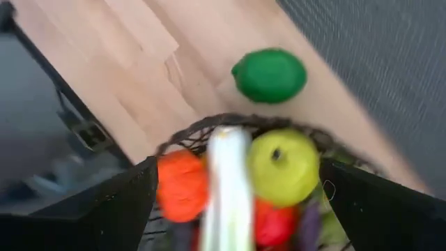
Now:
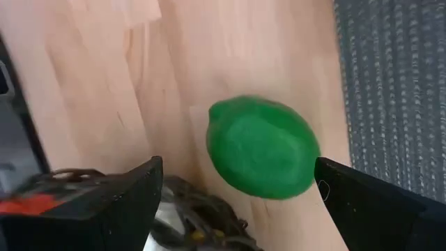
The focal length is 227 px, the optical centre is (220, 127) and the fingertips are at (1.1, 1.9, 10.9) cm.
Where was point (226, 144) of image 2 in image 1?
[249, 78]
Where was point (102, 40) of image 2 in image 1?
[150, 78]
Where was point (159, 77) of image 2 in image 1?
[194, 80]
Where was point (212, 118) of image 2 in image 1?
[234, 75]
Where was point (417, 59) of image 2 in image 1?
out of view
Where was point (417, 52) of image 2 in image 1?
out of view
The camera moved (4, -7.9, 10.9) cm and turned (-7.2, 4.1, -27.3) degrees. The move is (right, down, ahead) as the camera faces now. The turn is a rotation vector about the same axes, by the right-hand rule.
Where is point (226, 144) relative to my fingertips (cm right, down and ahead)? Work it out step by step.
Same point in image 1: (249, 78)
Lens distortion: small
With the camera's turn undone = (249, 78) rotated by (7.2, -4.1, 27.3) degrees = (260, 65)
Parallax in y = 65 − 144 = -79 px
Pixels from centre = 65 − 127 = -62 px
Depth = (focal length × move down − pixels from centre × move ahead) / parallax = (227 × (-7.9) − (-62) × 10.9) / (-79) = (-1793.3 − (-675.8)) / (-79) = -1117.5 / (-79) = 14.1 cm
Right of the camera = (x − centre x) × depth / focal length = (226 − 220) × 14.1 / 227 = 0.4 cm
Down from the camera = (y − centre y) × depth / focal length = (144 − 127) × 14.1 / 227 = 1.1 cm
Offset = (right, down, depth) − fingertips = (0.4, 1.1, 14.1) − (1.1, 1.9, 10.9) = (-0.7, -0.8, 3.2) cm
Between the fingers? no
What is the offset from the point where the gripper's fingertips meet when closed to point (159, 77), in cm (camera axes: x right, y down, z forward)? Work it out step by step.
Same point in image 1: (194, 80)
Lens distortion: small
With the camera's turn undone = (194, 80) rotated by (7.2, -4.1, 27.3) degrees = (209, 39)
Parallax in x = 209 − 159 = 50 px
Pixels from centre = 209 − 220 = -11 px
Depth = (focal length × move right − pixels from centre × move ahead) / parallax = (227 × 4 − (-11) × 10.9) / 50 = (908 − (-119.9)) / 50 = 1027.9 / 50 = 20.6 cm
Right of the camera = (x − centre x) × depth / focal length = (159 − 220) × 20.6 / 227 = -5.5 cm
Down from the camera = (y − centre y) × depth / focal length = (77 − 127) × 20.6 / 227 = -4.5 cm
Offset = (right, down, depth) − fingertips = (-5.5, -4.5, 20.6) − (1.1, 1.9, 10.9) = (-6.6, -6.4, 9.7) cm
Between the fingers? no
